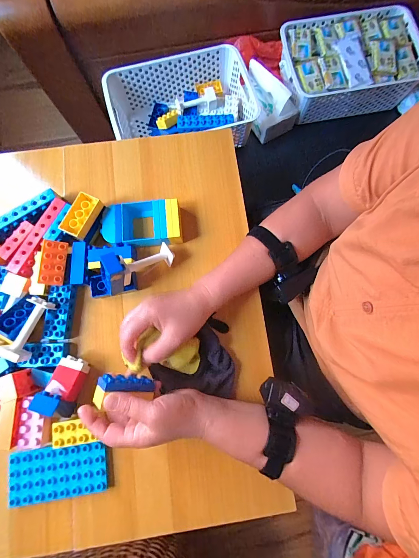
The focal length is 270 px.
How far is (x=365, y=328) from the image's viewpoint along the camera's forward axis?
0.28m

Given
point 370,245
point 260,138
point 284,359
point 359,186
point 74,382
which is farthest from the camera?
point 260,138

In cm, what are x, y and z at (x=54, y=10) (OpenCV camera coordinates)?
(-33.6, -58.4, 57.7)

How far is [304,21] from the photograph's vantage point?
61.4 centimetres

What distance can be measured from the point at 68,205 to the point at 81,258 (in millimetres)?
88

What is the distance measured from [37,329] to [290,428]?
38.8cm

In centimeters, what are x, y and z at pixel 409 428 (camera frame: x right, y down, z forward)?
(17.4, 12.9, 23.9)

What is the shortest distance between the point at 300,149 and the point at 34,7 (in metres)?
0.67

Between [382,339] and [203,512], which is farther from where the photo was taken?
[203,512]

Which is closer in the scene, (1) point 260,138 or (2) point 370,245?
(2) point 370,245

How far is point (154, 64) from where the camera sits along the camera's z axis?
602mm

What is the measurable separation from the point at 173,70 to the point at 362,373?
0.72 metres

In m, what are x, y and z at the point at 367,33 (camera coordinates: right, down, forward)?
(0.384, -0.599, 0.618)

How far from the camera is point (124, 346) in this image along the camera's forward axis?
13.63 inches

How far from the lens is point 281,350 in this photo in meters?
0.45

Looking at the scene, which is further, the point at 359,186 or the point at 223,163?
the point at 223,163

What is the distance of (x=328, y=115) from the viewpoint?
0.67 meters

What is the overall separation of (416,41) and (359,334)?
77.8 centimetres

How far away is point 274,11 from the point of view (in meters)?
0.62

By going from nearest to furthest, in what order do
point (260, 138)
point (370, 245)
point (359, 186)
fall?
point (370, 245) → point (359, 186) → point (260, 138)

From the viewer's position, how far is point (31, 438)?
39.3cm

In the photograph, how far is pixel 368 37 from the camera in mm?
610

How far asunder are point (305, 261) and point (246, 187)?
37.0 centimetres
